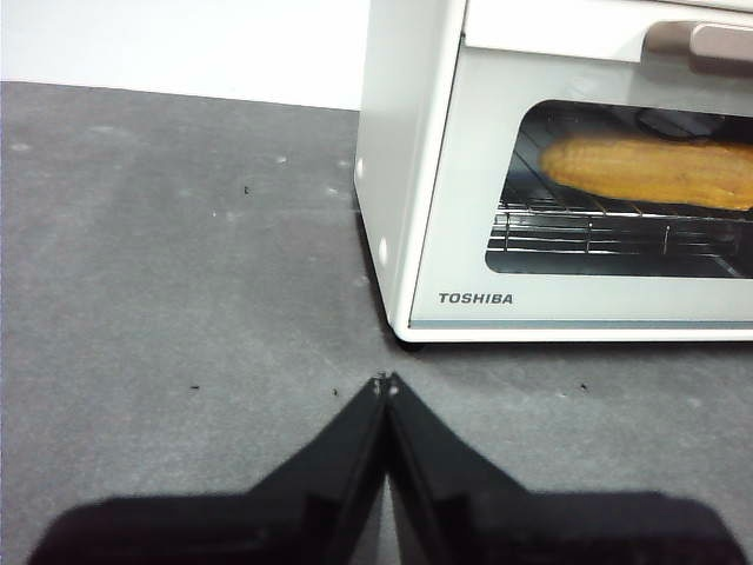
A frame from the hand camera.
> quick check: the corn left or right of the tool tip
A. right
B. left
A.
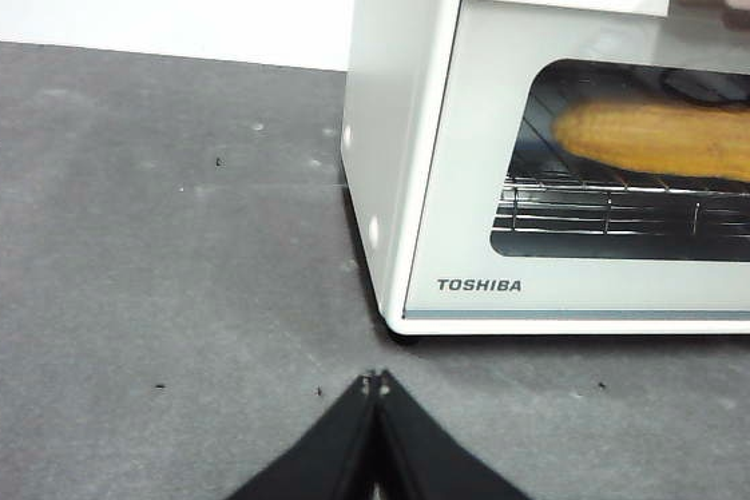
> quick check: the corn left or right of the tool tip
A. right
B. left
A.
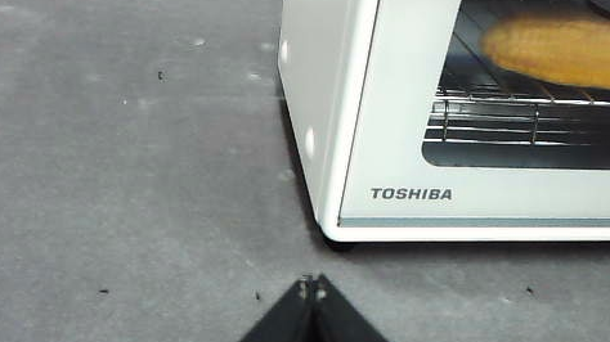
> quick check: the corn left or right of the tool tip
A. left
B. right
B.
